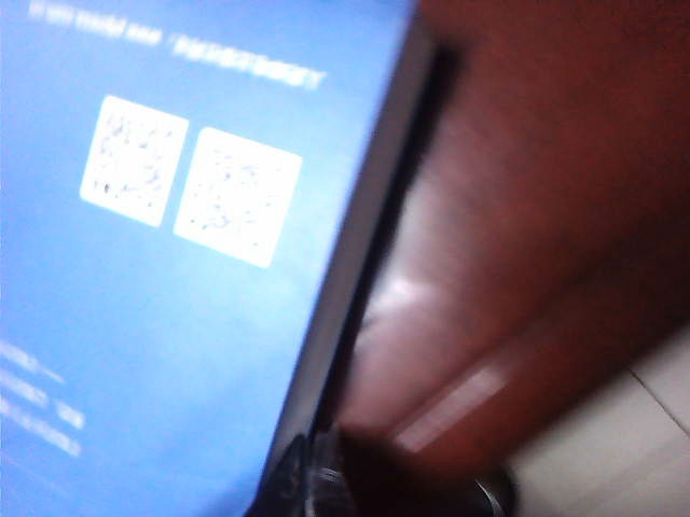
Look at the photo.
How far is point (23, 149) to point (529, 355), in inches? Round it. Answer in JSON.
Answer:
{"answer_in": 4}
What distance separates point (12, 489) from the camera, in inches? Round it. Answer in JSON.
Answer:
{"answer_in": 4}
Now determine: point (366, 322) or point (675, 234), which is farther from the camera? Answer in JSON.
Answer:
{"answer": "point (366, 322)"}
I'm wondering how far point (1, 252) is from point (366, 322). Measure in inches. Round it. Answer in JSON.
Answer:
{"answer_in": 3}
